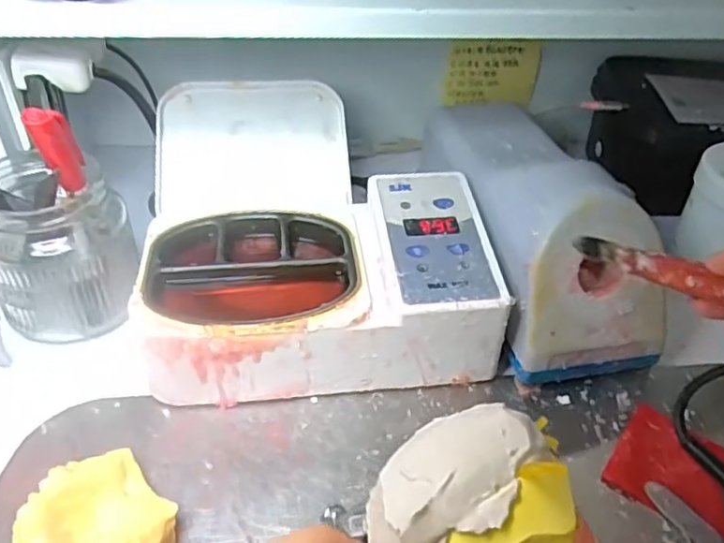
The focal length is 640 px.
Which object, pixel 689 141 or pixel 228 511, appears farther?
pixel 689 141

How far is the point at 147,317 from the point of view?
0.317 metres

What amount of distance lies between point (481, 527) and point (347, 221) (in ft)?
0.803

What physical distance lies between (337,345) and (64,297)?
0.160 metres

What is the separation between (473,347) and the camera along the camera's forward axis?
335 millimetres

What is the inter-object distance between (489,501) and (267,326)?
0.168 meters

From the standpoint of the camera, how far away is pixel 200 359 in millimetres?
314

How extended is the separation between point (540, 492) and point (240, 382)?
0.643ft

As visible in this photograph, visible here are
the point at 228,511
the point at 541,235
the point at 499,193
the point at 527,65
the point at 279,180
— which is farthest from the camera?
the point at 527,65

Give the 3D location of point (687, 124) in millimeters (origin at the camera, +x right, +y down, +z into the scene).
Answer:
(235, -106, 460)

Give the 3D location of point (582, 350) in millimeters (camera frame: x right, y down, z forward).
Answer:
(117, 42, 340)

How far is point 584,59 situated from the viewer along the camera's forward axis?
56.0 cm

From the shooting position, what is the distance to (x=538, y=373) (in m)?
0.341

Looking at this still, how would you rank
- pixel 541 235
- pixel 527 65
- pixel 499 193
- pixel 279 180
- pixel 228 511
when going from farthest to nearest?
pixel 527 65 > pixel 279 180 > pixel 499 193 > pixel 541 235 > pixel 228 511

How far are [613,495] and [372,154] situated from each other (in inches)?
13.17

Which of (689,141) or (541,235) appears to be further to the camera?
(689,141)

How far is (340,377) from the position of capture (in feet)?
1.098

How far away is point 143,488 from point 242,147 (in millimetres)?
228

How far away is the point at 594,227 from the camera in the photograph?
32.4cm

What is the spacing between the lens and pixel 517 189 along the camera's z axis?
354mm

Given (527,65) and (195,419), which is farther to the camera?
(527,65)

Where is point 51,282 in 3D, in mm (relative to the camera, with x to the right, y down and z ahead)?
(-171, 6, 355)

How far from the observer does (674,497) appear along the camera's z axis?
0.981ft
